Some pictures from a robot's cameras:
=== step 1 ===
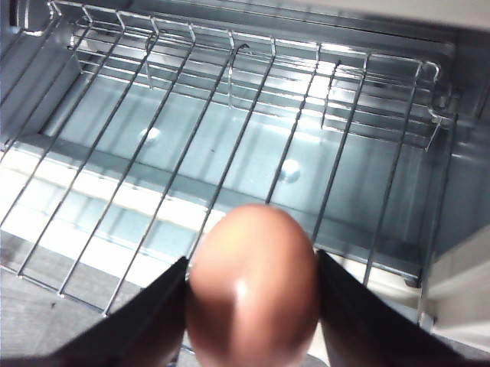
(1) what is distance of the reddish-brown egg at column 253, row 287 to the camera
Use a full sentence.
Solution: In this image, the depth of the reddish-brown egg at column 253, row 287 is roughly 95 millimetres.
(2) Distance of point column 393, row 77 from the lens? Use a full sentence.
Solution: From the viewpoint of this photo, point column 393, row 77 is 229 millimetres away.
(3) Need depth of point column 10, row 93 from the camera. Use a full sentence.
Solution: The depth at point column 10, row 93 is 222 millimetres.
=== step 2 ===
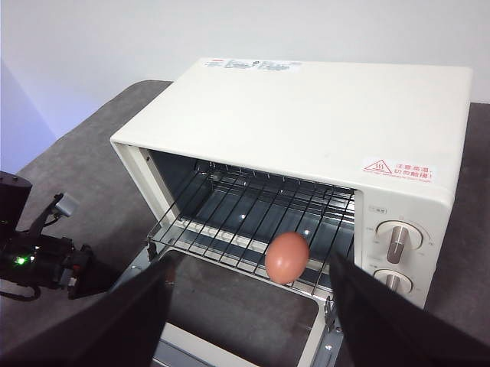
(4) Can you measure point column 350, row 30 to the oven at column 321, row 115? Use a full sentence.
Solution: The segment joining point column 350, row 30 and the oven at column 321, row 115 has a length of 377 millimetres.
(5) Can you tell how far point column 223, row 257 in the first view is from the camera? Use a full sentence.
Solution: Point column 223, row 257 in the first view appears at a camera distance of 101 millimetres.
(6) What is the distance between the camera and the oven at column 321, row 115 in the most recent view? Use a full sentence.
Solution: The oven at column 321, row 115 in the most recent view lies at roughly 354 millimetres from the camera.
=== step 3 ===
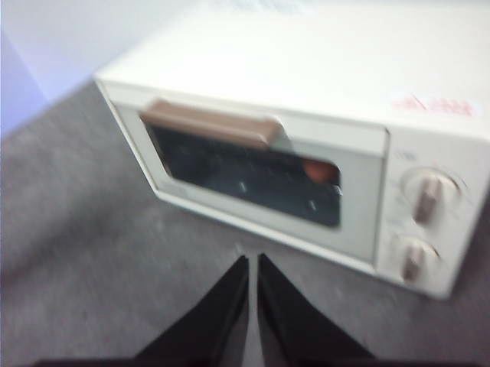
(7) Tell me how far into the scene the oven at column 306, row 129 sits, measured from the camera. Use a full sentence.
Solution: The oven at column 306, row 129 is at a depth of 266 millimetres.
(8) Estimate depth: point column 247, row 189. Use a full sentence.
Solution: Looking through the camera, point column 247, row 189 is about 470 millimetres away.
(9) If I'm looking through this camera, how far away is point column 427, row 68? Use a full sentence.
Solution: The estimated depth of point column 427, row 68 from the camera is 267 millimetres.
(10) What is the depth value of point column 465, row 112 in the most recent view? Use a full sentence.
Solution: The camera is separated from point column 465, row 112 in the most recent view by 221 millimetres.
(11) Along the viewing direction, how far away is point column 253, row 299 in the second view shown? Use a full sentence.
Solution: Point column 253, row 299 in the second view shown appears at a camera distance of 444 millimetres.
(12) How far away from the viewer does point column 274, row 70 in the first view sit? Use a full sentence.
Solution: The estimated depth of point column 274, row 70 in the first view from the camera is 243 millimetres.
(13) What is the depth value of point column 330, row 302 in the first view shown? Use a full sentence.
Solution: The picture puts point column 330, row 302 in the first view shown at a depth of 96 millimetres.
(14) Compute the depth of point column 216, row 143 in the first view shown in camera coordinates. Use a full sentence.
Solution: The depth at point column 216, row 143 in the first view shown is 233 millimetres.
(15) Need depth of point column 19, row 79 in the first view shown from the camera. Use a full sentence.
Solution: From where the picture was taken, point column 19, row 79 in the first view shown is about 227 millimetres away.
